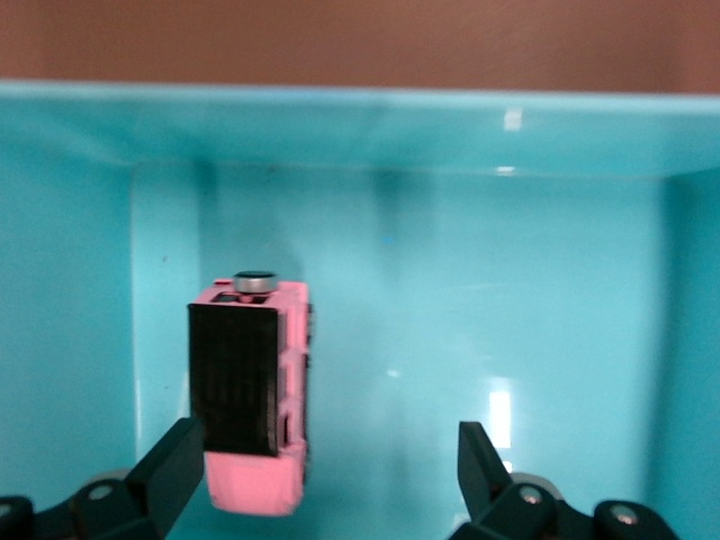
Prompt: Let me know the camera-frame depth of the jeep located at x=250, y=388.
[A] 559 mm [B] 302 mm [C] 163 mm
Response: [C]

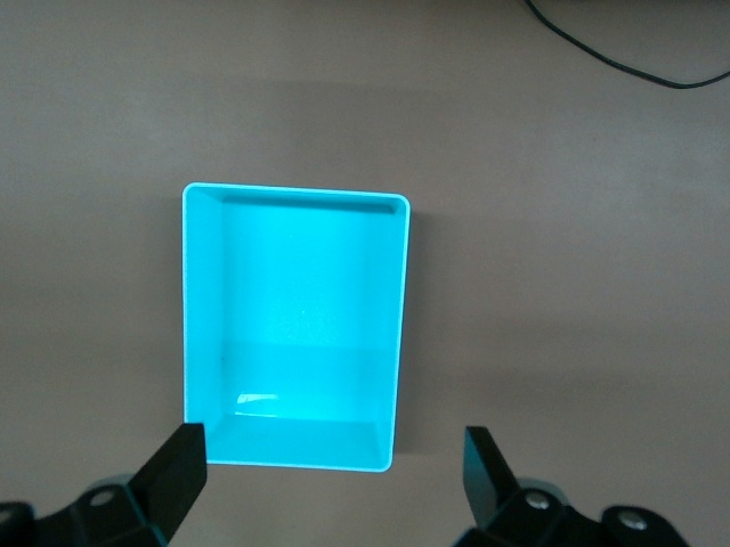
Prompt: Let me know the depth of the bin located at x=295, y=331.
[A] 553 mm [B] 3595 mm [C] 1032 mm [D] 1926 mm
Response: [A]

